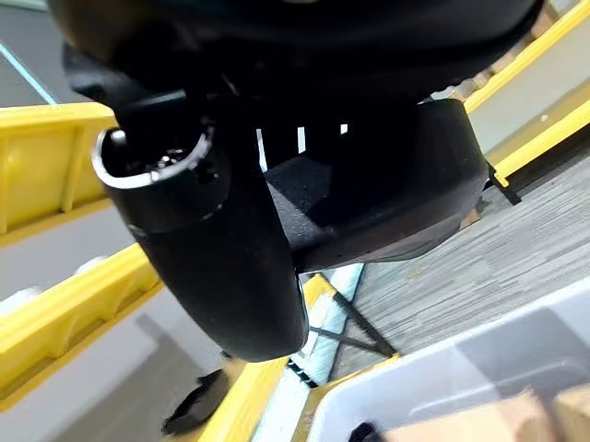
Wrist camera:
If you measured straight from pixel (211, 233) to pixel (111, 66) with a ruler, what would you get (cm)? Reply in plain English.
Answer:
Somewhere around 3.4 cm.
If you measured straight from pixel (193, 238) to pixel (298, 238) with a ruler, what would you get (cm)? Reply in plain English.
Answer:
Somewhere around 2.9 cm.
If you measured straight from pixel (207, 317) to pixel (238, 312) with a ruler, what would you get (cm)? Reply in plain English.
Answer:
Somewhere around 0.9 cm.
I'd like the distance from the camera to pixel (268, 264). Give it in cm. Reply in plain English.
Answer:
The depth is 7.1 cm.
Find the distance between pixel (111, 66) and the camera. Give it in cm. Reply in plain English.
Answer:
4.7 cm, roughly.
